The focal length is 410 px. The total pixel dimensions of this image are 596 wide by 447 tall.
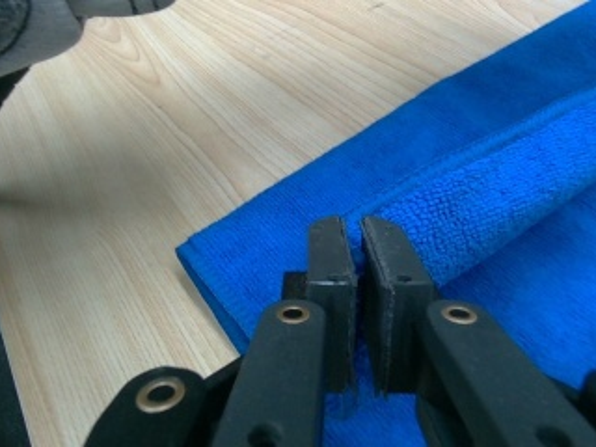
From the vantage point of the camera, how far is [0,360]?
26.5cm

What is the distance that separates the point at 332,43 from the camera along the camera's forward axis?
0.924 feet

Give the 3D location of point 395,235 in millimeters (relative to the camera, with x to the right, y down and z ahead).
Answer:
(23, 3, 95)

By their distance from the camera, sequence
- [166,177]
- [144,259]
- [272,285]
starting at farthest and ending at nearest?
[166,177], [144,259], [272,285]

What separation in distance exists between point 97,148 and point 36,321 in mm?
109

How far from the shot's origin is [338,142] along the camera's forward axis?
8.65 inches

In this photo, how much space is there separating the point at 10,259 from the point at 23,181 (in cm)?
5.6

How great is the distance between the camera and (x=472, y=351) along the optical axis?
0.058 meters

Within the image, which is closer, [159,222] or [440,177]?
[440,177]

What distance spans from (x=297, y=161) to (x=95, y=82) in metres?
0.172

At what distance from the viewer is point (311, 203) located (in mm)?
188

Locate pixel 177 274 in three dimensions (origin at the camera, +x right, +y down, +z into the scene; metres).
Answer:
(-0.053, 0.023, 0.181)

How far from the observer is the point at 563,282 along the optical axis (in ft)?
0.508

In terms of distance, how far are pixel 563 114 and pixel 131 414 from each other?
0.532 feet

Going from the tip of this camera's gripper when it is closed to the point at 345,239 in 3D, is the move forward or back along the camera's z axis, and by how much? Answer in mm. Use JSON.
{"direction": "back", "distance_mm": 17}

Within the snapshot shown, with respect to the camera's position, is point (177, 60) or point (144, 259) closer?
point (144, 259)

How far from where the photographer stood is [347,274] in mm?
79

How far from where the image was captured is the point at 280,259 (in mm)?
173

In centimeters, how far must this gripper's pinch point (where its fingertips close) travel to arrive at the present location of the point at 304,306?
4.3

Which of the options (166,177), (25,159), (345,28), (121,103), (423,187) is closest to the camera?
(423,187)

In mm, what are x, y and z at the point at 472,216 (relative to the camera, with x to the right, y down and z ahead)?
(54, -2, 123)

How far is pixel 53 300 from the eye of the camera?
182 mm

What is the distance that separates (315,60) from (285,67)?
21 millimetres

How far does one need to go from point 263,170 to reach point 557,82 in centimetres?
17.0

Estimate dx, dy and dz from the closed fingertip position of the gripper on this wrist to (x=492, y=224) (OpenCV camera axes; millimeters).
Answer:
(48, -6, 13)

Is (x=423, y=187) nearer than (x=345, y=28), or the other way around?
(x=423, y=187)

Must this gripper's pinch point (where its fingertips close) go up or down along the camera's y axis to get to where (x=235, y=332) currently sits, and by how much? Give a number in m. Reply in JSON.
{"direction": "down", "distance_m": 0.035}
